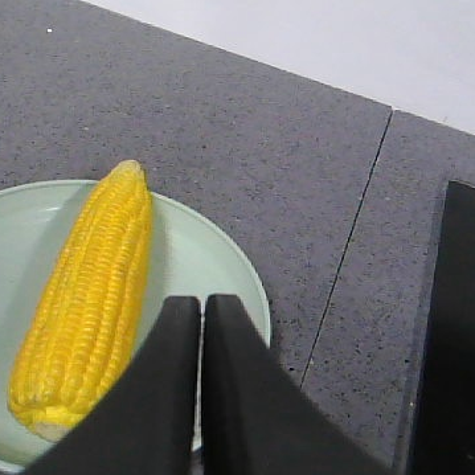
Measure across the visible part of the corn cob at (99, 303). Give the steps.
Real size ~ 4.7 cm
Edges: (48, 282), (137, 319)
Size in the image = sqrt((137 - 48)**2 + (319 - 282)**2) = 96 px
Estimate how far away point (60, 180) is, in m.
0.411
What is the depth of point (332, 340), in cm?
38.6
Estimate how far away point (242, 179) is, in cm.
49.8
